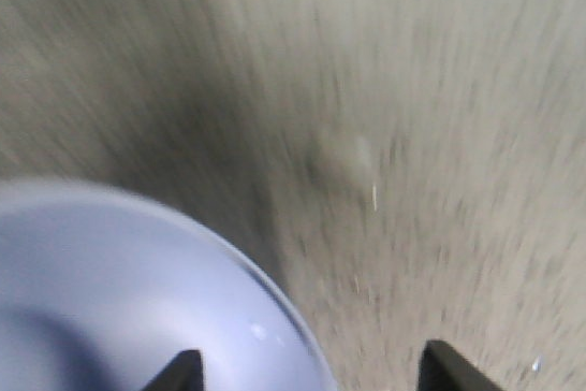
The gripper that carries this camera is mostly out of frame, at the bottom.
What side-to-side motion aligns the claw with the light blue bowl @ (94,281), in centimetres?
Best guess: 6.7 centimetres left.
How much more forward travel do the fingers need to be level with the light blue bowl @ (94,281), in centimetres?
4.8 centimetres or so.
